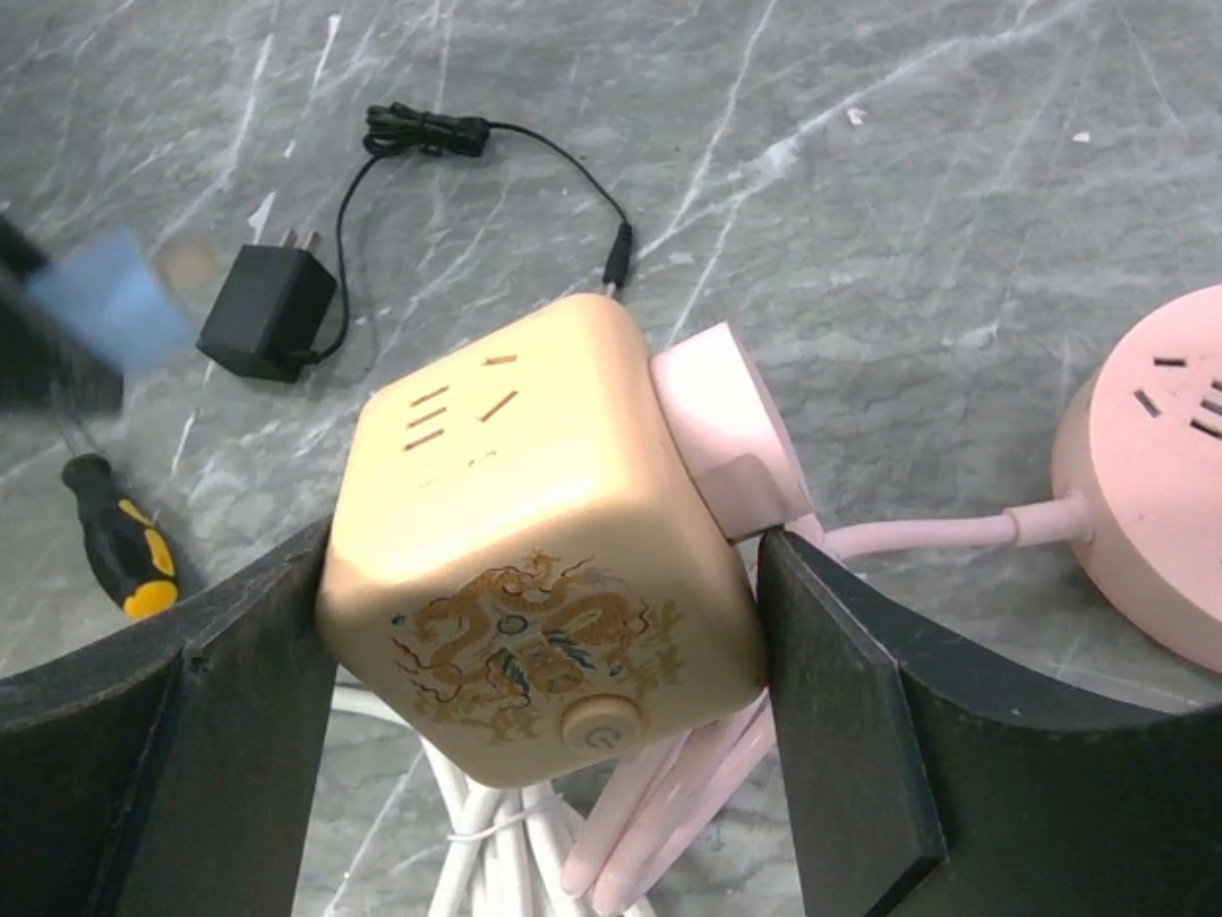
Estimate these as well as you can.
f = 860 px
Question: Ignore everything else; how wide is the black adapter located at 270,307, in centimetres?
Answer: Roughly 4 cm.

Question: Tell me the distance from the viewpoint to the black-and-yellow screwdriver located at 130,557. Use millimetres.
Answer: That's 304 mm.

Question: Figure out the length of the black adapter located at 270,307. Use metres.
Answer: 0.06 m.

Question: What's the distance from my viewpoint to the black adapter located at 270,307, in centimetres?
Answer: The black adapter located at 270,307 sits about 33 cm away.

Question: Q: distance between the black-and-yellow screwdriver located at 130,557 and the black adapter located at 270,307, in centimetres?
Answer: Just about 10 cm.

